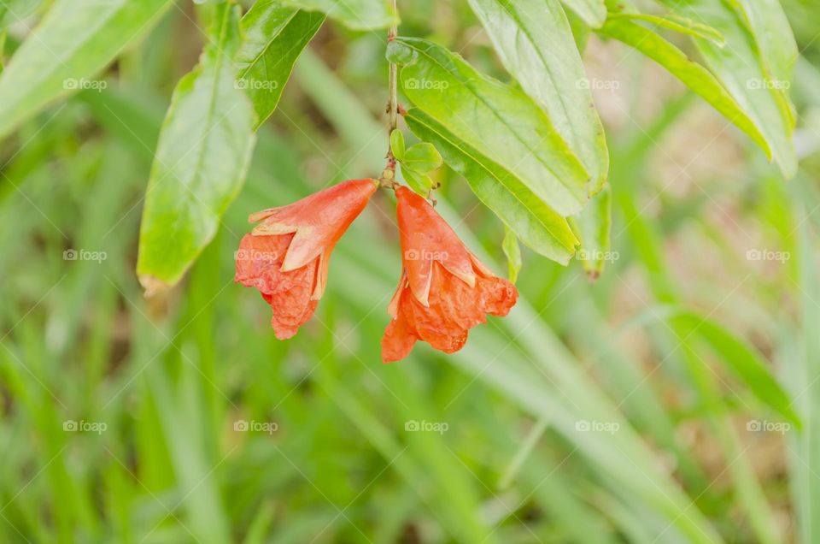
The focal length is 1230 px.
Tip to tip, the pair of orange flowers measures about 6.8 cm.
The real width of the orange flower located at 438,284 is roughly 2.9 cm.
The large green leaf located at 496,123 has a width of 1.6 cm.
